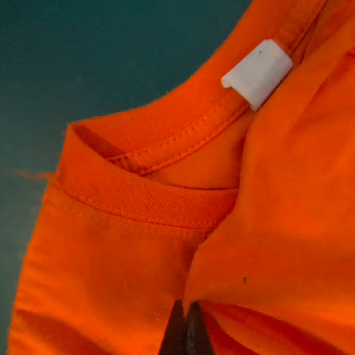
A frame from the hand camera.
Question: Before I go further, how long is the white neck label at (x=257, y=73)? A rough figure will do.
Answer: 3 cm

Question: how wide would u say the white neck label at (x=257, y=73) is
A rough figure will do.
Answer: 2 cm

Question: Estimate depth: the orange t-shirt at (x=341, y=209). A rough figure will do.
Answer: 10 cm

